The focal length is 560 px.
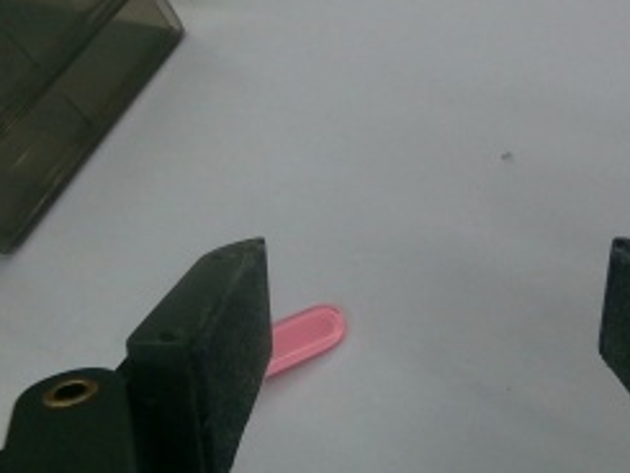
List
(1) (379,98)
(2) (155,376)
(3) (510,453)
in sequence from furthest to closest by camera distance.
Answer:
(1) (379,98), (3) (510,453), (2) (155,376)

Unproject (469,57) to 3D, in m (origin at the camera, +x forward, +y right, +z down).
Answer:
(0.225, 0.064, -0.074)

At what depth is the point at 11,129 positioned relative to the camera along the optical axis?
0.231 metres

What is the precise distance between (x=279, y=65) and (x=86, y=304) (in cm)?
12.9

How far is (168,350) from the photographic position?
0.070 m

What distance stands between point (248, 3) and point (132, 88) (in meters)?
0.072

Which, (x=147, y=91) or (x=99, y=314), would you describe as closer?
(x=99, y=314)

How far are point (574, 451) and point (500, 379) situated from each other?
0.091 feet

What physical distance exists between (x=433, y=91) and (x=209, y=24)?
0.128 meters

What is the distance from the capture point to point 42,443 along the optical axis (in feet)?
0.208

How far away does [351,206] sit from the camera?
20.6 centimetres

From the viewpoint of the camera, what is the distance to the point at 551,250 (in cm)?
17.2

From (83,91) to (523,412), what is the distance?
21.5 centimetres

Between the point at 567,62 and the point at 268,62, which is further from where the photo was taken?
the point at 268,62

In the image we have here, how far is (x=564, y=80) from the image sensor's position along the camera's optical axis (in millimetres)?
204

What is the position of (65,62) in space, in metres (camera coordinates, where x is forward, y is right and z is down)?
(0.241, -0.099, -0.070)

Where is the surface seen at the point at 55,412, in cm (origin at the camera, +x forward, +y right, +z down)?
(6.8, -2.9, 2.0)

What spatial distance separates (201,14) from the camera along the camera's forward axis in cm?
29.5

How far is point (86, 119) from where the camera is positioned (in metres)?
0.256

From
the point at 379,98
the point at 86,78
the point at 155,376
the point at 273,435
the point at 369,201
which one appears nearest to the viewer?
the point at 155,376

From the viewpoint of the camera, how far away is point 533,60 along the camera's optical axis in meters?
0.214

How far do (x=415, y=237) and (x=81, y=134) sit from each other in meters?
0.155

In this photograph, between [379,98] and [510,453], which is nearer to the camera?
[510,453]
